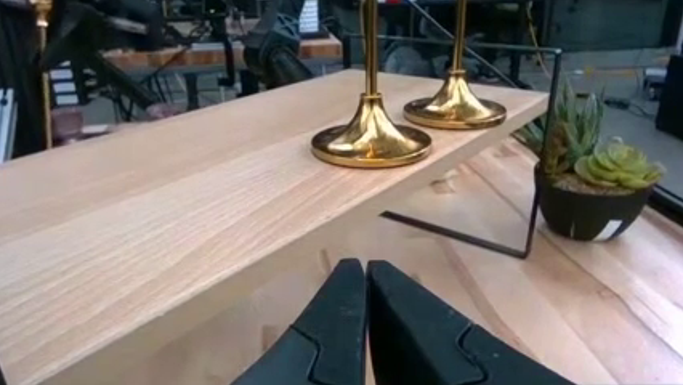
the depth at the point at (271, 336)? In centimeters, please.

About 38.1 cm.

At what distance from the camera does the point at (273, 143) appear? In centimeters, please.

About 31.1 cm.

Estimate, in the real 3D scene, the distance from the point at (515, 15) to the point at (271, 336). In centimeters, please.

About 375.9 cm.

What distance separates the point at (456, 61) from the camera? In centimeters, please.

About 33.8 cm.

Please report the distance between the lens and the point at (582, 348). In centimeters, please.

About 35.8 cm.

What's the distance from my viewpoint to the point at (464, 204)? In centimeters, please.

About 58.1 cm.

What is the distance between the camera and the point at (515, 15)? In centimeters, please.

About 366.7 cm.

Depth estimate for the point at (658, 172), please. In centimeters, please.

About 47.2 cm.

